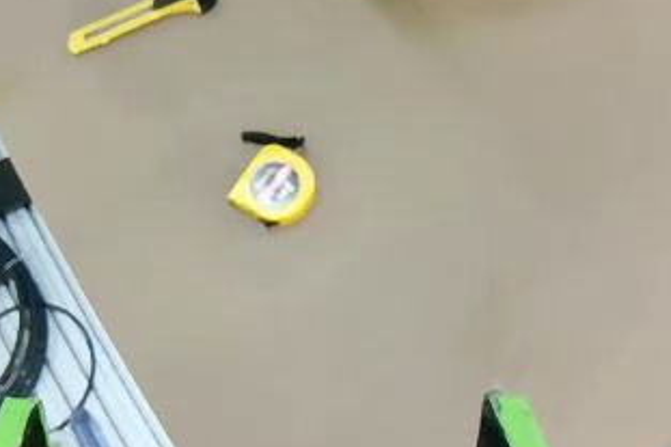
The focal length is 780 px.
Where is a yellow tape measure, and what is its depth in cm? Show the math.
Pixel: (272, 188)
Endpoints: (266, 222), (285, 138)
Size in pixels = √((285 − 266)² + (222 − 138)²) = 86 px
Actual size ≈ 7.0 cm
Depth = focal length × actual size ÷ size in pixels = 780 × 7.0 ÷ 86 = 63.5 cm
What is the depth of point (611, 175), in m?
0.60
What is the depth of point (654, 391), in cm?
53.8
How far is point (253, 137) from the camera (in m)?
0.65
